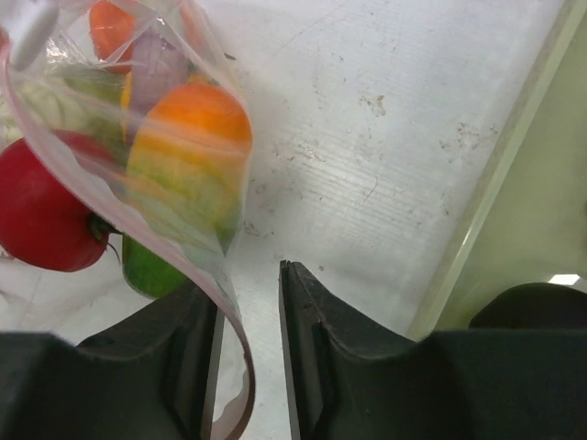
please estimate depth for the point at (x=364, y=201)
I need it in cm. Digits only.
29.7
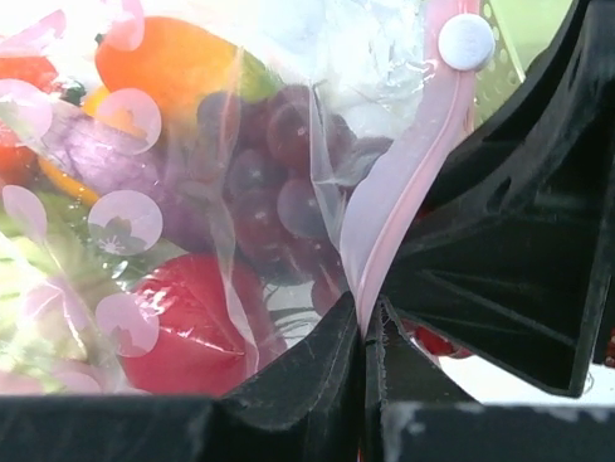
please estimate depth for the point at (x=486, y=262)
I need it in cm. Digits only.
14.0
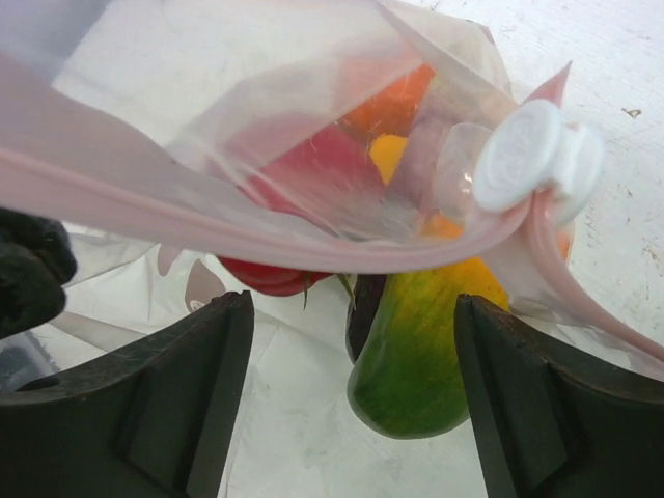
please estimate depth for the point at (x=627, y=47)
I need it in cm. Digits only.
28.1
